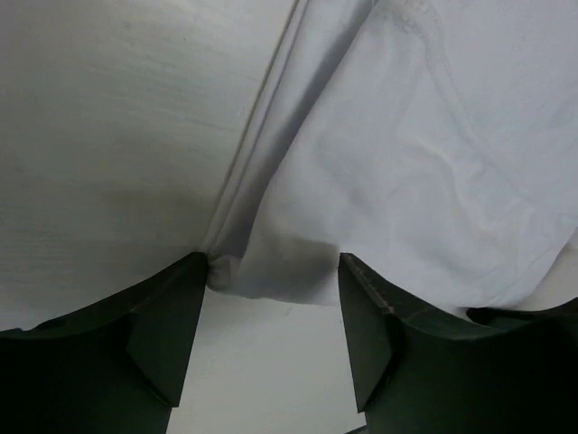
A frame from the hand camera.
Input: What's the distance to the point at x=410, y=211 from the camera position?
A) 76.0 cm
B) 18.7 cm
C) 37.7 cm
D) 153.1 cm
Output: B)
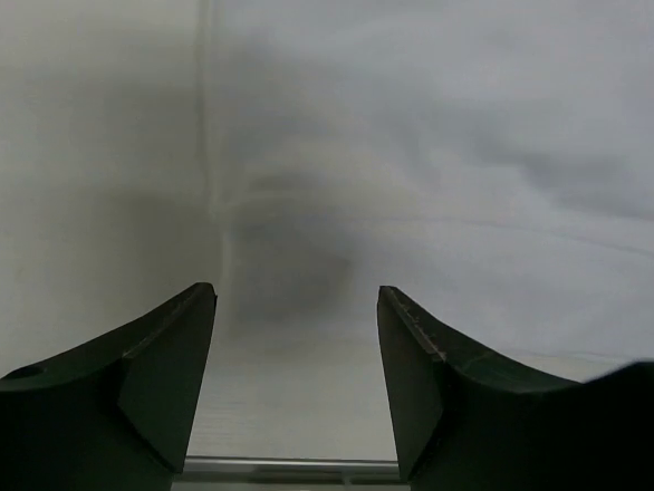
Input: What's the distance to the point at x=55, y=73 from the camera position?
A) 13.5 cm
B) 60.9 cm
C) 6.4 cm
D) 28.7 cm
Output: A)
